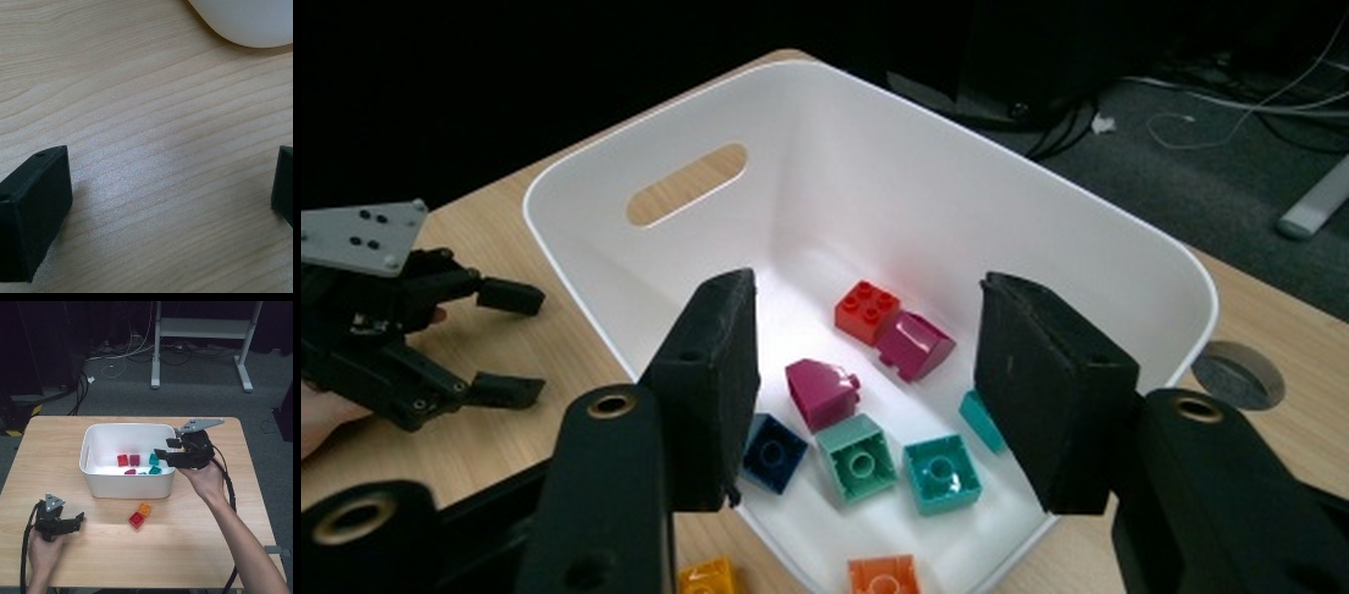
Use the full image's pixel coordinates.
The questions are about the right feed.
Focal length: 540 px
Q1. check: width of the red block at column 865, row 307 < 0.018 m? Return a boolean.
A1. False

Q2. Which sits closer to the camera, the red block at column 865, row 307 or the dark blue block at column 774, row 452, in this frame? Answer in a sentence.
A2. Between the dark blue block at column 774, row 452 and the red block at column 865, row 307, the nearer to the camera turns out to be the dark blue block.

